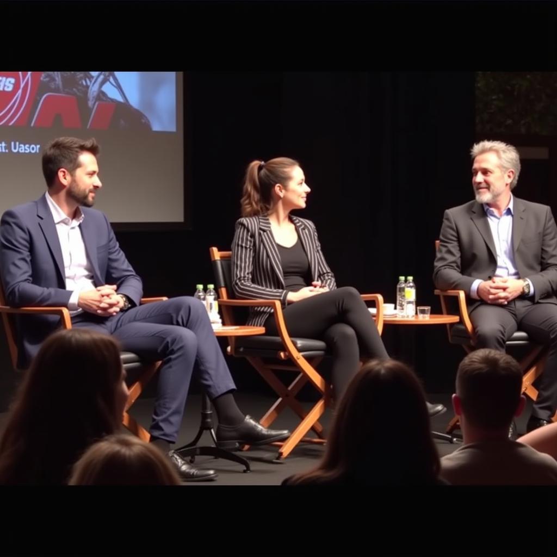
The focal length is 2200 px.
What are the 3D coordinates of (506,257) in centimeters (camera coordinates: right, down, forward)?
(118, -11, 1137)

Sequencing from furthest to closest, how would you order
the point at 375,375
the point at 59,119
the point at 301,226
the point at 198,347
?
the point at 59,119 → the point at 301,226 → the point at 198,347 → the point at 375,375

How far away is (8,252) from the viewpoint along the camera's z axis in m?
9.27

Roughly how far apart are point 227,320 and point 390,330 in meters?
3.40

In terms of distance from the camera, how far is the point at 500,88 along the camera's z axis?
1535 centimetres

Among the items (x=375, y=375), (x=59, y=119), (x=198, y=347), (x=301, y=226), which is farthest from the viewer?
(x=59, y=119)

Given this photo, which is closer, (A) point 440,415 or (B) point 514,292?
(B) point 514,292

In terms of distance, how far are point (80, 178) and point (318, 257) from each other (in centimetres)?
184

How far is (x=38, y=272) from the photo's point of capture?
943cm

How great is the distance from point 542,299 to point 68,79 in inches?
146

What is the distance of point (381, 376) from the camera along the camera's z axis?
4.54m

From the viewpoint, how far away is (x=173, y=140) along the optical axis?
46.8 feet

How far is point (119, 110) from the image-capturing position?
1375cm

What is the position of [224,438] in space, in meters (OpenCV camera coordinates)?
(-0.23, 0.68, 9.30)

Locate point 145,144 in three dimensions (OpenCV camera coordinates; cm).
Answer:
(-85, -85, 1404)

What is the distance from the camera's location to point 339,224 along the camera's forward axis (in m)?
14.0

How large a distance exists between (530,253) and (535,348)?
677 mm

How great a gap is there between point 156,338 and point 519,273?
2.83 m

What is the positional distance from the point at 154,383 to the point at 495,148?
371 cm

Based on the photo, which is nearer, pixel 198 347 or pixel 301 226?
pixel 198 347

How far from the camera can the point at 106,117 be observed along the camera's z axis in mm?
13664

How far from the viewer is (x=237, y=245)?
10.7 m

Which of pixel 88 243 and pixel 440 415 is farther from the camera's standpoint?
pixel 440 415
